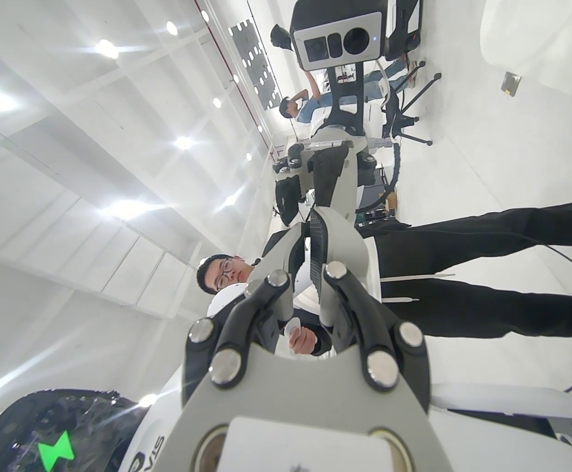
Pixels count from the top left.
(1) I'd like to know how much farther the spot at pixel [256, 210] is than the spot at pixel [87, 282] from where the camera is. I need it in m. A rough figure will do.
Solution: around 2.5m
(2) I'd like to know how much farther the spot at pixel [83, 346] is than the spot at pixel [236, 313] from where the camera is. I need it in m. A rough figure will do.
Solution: around 3.3m
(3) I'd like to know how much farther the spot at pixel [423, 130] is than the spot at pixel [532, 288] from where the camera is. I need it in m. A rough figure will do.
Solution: around 1.1m
